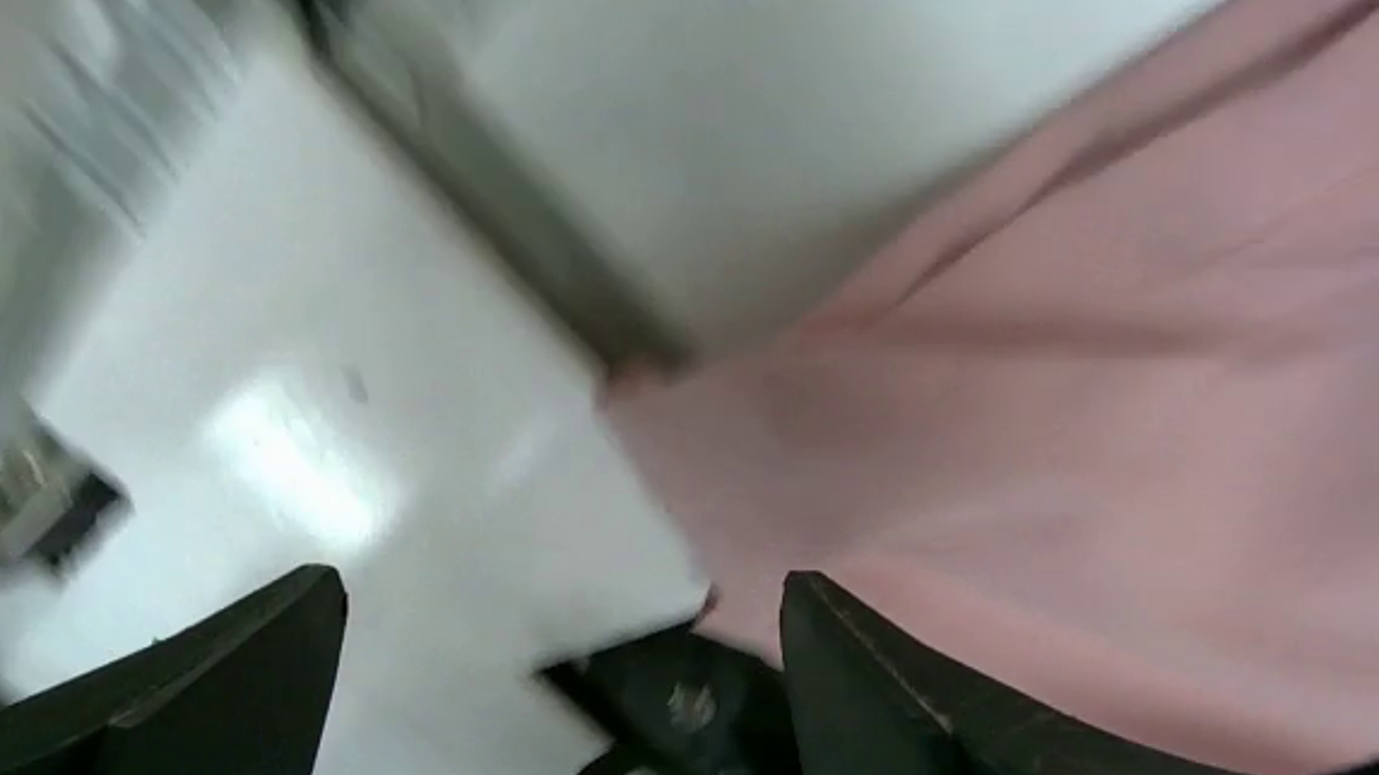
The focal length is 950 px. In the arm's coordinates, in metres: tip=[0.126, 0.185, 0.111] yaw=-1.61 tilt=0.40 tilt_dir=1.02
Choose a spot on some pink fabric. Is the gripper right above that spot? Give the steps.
Pink fabric: pixel (1072, 432)
Where the gripper would land: (719, 299)
Error right in the picture ≈ 0.083 m
Error up in the picture ≈ -0.017 m
Picture right, in the arm's axes = (cos(yaw), sin(yaw)) = (cos(-1.61), sin(-1.61)) = (-0.039, -0.999)
Picture up, in the arm's axes = (-sin(yaw), cos(yaw)) = (0.999, -0.039)
Move = error right × picture right + error up × picture up = 0.083 × (-0.039, -0.999) + (-0.017) × (0.999, -0.039) = (-0.020, -0.082) m
Target = tip + move = (0.126, 0.185) + (-0.020, -0.082) = (0.106, 0.103) m
Length of the move = √((-0.020)² + (-0.082)²) = 0.084 m
Lined up (within 0.02 m)? 0.084 ≥ 0.02, so no
